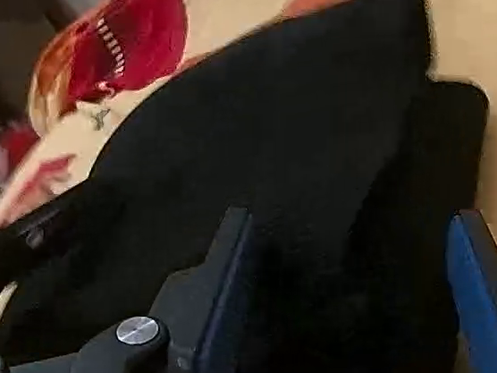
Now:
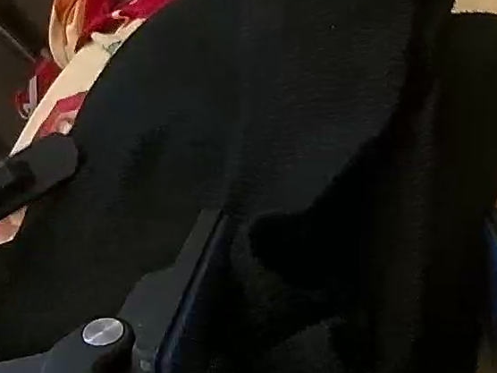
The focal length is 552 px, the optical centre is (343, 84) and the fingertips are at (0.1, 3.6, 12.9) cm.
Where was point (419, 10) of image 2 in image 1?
[402, 80]
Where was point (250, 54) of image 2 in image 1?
[254, 119]
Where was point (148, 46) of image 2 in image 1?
[152, 113]
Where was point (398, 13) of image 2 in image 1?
[385, 83]
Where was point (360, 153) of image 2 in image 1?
[355, 194]
